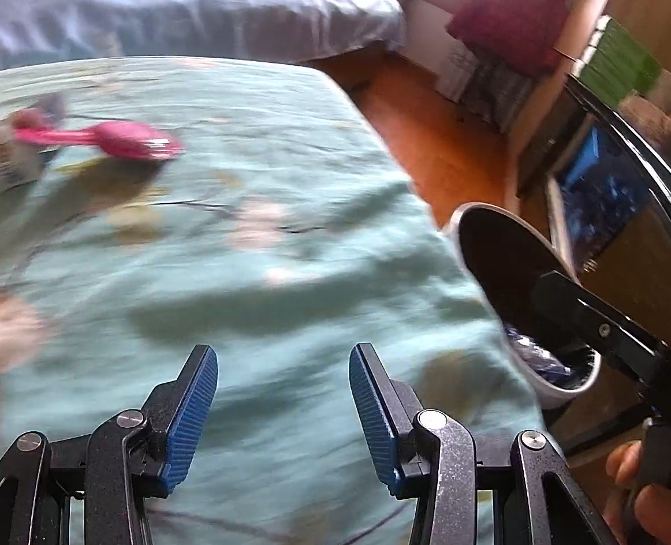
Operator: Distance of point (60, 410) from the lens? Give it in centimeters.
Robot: 9.5
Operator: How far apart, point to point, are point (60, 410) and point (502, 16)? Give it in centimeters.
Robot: 227.2
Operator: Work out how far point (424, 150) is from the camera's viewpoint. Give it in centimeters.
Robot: 144.6
